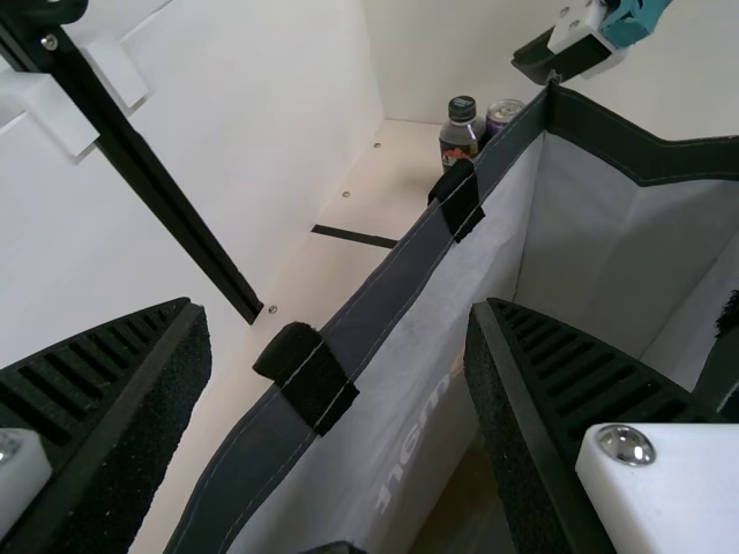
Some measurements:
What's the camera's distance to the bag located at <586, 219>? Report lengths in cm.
~29.2 cm
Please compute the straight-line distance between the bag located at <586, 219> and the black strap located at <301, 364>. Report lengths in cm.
~21.4 cm
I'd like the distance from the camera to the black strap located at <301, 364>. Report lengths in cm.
~17.9 cm
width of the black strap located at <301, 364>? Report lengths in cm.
~2.5 cm
